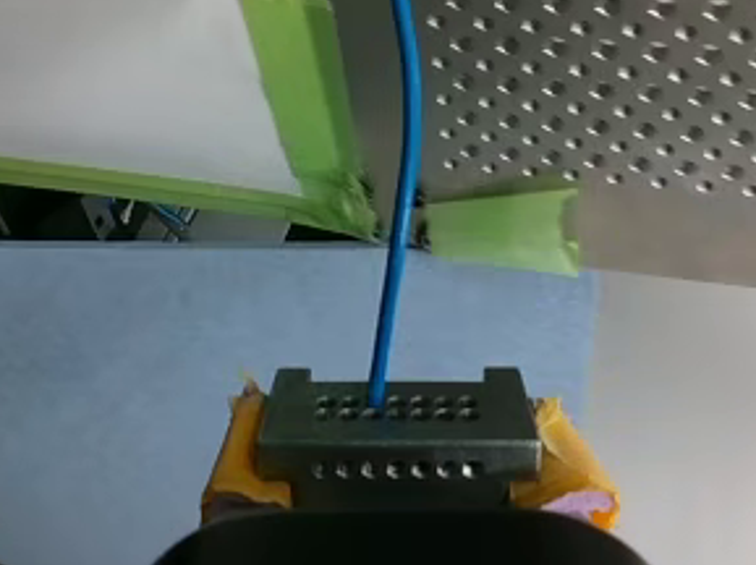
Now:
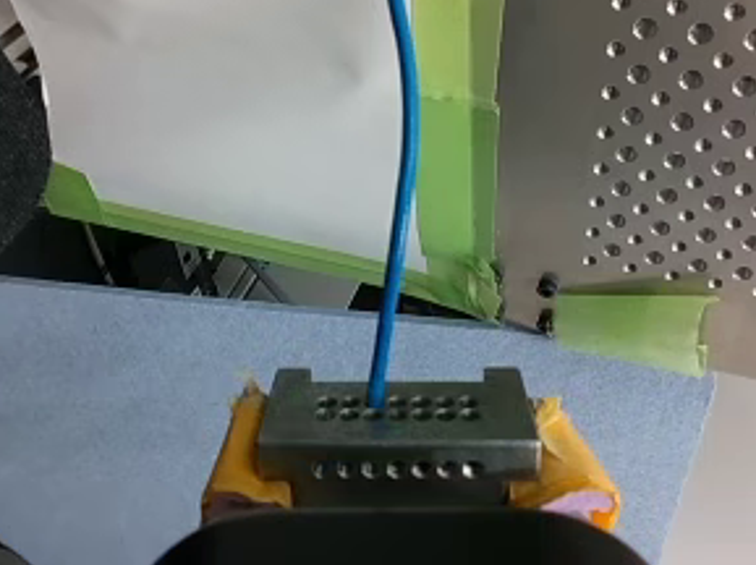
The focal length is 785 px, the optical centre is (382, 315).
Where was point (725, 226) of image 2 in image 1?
[570, 111]
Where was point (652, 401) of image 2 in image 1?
[540, 308]
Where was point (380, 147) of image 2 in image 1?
[225, 62]
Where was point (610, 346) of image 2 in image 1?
[484, 252]
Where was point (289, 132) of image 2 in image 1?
[133, 55]
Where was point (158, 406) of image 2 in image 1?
[55, 363]
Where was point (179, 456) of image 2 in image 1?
[88, 414]
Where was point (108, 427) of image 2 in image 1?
[10, 391]
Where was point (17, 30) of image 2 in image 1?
out of view
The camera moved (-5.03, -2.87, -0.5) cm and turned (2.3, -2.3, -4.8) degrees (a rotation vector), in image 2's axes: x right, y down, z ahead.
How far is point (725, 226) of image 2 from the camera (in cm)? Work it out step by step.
Same point in image 1: (570, 111)
Lens distortion: small
Without the rotation = (570, 111) rotated by (-2.3, 2.3, 4.8) degrees = (617, 160)
Parallax in x = 617 - 725 = -108 px
Pixels from centre = 617 - 382 = 235 px
Depth = (focal length * move right - pixels from centre * move ahead) / parallax = (785 * (-5.03) - 235 * (-0.5)) / (-108) = (-3948.55 - (-117.5)) / (-108) = -3831.05 / (-108) = 35.5 cm
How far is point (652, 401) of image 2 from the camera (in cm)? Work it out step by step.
Same point in image 1: (540, 308)
Lens distortion: small
Without the rotation = (540, 308) rotated by (-2.3, 2.3, 4.8) degrees = (572, 354)
Parallax in x = 572 - 652 = -80 px
Pixels from centre = 572 - 382 = 190 px
Depth = (focal length * move right - pixels from centre * move ahead) / parallax = (785 * (-5.03) - 190 * (-0.5)) / (-80) = (-3948.55 - (-95)) / (-80) = -3853.55 / (-80) = 48.2 cm
